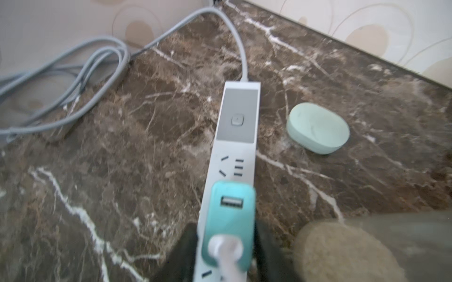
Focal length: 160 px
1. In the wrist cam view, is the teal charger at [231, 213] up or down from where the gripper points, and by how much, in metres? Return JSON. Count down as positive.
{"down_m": -0.014}
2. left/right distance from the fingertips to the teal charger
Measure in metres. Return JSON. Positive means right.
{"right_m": 0.003}
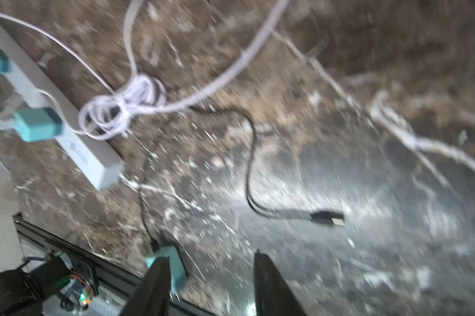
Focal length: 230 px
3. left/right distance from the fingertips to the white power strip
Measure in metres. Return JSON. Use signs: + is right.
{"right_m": -0.162}
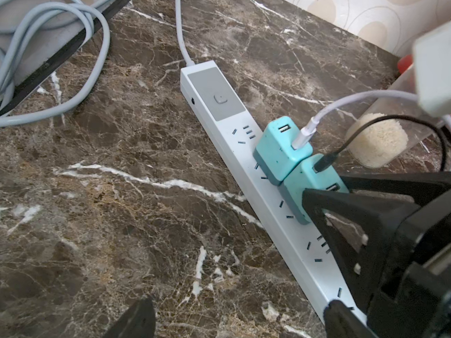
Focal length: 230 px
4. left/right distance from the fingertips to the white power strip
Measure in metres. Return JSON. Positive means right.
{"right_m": -0.003}
